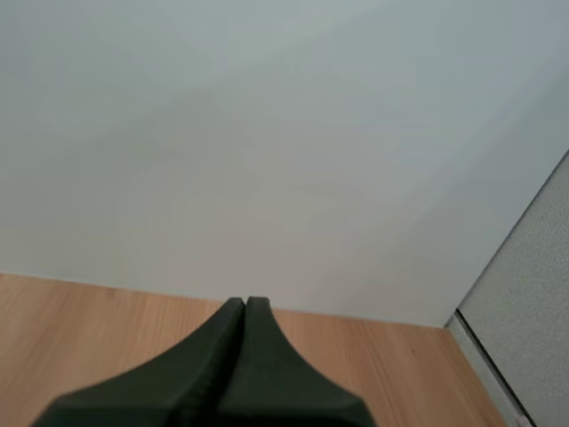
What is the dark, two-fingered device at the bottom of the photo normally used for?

It is normally used for grasping and holding objects.

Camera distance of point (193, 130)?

About 37.3 cm

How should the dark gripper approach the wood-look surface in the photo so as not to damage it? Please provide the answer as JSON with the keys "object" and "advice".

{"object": "wood-look surface", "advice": "Approach slowly and make only light contact, without dragging the fingertips, to avoid scratching the surface."}

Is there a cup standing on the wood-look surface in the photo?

No, there is no cup standing on the wood-look surface.

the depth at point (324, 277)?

About 51.0 cm

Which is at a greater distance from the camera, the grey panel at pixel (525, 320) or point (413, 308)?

Point (413, 308)

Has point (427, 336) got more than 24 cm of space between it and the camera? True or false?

True

